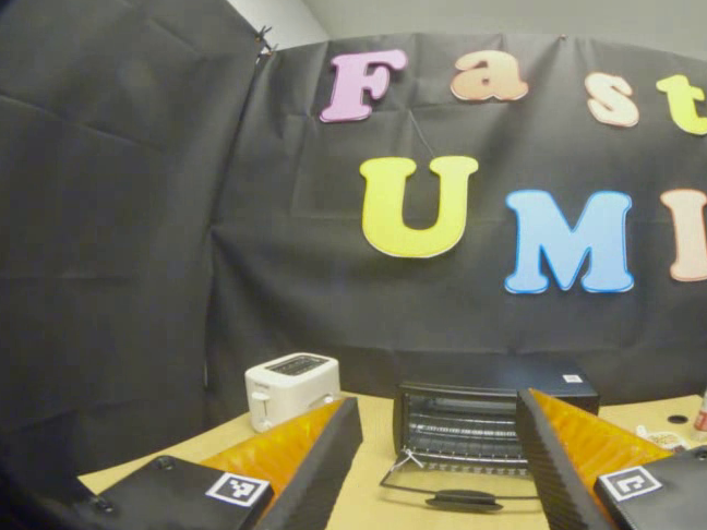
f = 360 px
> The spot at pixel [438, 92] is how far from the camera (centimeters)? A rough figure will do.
104 cm
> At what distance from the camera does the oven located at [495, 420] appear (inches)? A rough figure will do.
26 in
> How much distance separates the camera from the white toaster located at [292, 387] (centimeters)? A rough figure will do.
66 cm
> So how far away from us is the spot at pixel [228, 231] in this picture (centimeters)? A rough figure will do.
114 cm
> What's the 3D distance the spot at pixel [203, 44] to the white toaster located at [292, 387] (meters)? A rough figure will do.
1.41 m
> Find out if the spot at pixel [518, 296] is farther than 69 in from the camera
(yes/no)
No
